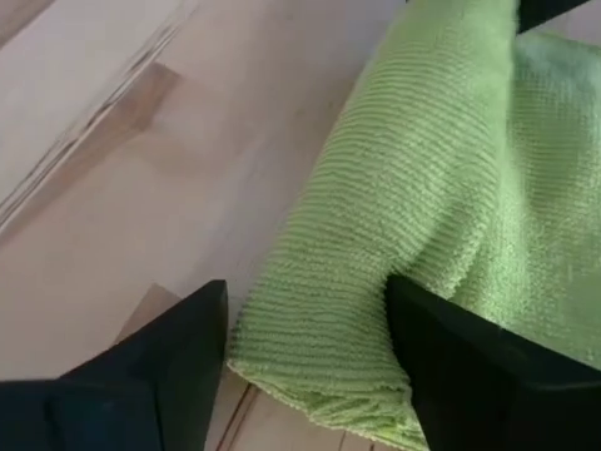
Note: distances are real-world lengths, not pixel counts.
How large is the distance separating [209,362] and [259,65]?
0.095 metres

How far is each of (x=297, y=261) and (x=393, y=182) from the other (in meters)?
0.031

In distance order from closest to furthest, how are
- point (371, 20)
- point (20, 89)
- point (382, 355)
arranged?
1. point (382, 355)
2. point (20, 89)
3. point (371, 20)

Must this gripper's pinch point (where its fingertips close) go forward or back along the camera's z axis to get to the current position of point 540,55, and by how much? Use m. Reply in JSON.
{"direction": "forward", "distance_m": 0.033}

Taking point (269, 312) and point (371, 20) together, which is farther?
point (371, 20)

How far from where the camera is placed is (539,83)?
139 mm

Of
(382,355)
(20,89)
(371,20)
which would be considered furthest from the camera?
(371,20)

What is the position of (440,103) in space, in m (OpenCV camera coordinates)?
(0.036, -0.032, 0.109)

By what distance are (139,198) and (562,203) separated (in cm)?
12.5

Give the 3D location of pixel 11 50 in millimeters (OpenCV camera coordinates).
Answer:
(-89, -54, 118)

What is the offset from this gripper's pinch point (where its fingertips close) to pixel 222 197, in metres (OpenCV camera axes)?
(-0.025, -0.027, 0.006)

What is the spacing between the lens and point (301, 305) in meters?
0.096

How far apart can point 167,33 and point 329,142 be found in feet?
0.221

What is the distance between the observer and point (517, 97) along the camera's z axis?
139 millimetres

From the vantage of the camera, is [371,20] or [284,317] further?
[371,20]

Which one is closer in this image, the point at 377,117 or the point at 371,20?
the point at 377,117

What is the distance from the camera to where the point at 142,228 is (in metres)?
0.108

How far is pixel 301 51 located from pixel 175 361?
0.362ft

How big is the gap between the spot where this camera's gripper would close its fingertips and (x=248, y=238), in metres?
0.023

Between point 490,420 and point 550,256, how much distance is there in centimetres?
7.5

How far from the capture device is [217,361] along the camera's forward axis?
3.57 inches

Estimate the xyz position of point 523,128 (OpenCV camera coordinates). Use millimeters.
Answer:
(72, -31, 136)

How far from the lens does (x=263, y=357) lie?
0.308ft

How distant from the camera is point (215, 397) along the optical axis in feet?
0.302

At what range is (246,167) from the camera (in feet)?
0.392

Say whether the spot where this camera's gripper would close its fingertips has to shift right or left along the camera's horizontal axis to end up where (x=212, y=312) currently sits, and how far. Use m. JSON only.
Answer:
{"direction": "left", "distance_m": 0.021}

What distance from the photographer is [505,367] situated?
6.3 cm
